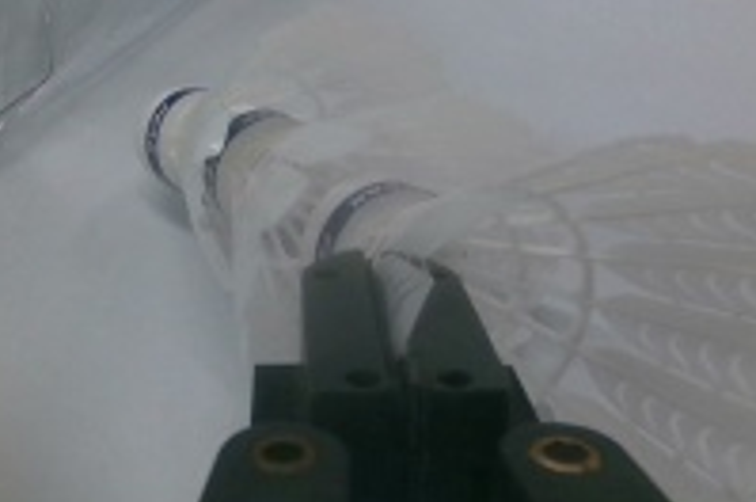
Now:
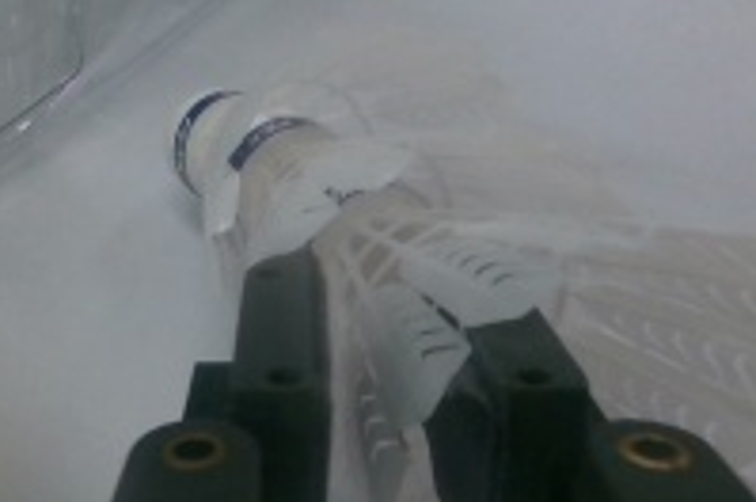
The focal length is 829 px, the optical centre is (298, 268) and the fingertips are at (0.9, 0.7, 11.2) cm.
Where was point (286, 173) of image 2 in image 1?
[260, 162]
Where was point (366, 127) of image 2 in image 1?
[334, 119]
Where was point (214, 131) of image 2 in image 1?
[186, 125]
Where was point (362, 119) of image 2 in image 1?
[330, 114]
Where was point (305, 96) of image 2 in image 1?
[274, 94]
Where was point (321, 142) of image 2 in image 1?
[291, 132]
